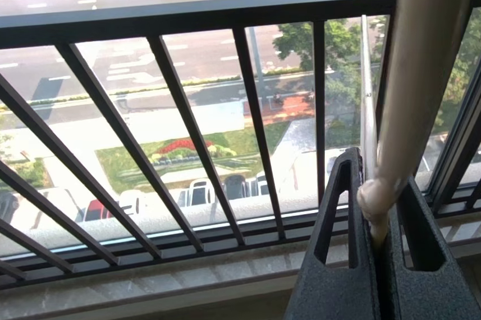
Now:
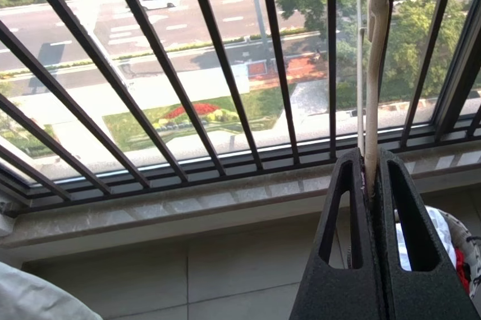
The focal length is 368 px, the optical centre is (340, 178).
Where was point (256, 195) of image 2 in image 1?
[238, 272]
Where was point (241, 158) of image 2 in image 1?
[219, 231]
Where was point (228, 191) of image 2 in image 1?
[207, 267]
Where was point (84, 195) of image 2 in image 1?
[40, 274]
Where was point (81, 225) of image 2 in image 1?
[35, 309]
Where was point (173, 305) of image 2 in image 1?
out of view
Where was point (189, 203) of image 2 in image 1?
[165, 281]
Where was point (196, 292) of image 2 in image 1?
out of view
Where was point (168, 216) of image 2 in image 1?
[136, 296]
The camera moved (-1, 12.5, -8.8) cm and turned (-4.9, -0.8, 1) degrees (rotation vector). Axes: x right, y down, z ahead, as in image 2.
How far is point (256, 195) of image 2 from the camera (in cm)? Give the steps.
Match in image 1: (238, 272)
Lens distortion: small
Without the rotation = (238, 272) rotated by (4.9, 0.8, -1) degrees = (247, 241)
Disparity in y = 241 - 195 = 46 px
Pixels from centre = 241 - 178 = 63 px
Depth = (focal length × move down - pixels from centre × move ahead) / disparity = (368 × 12.5 - 63 × (-8.8)) / 46 = (4600 - (-554.4)) / 46 = 5154.4 / 46 = 112.1 cm
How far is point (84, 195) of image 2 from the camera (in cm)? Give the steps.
Match in image 1: (40, 274)
Lens distortion: too large to triangulate
Estimated depth ≈ 100.5 cm
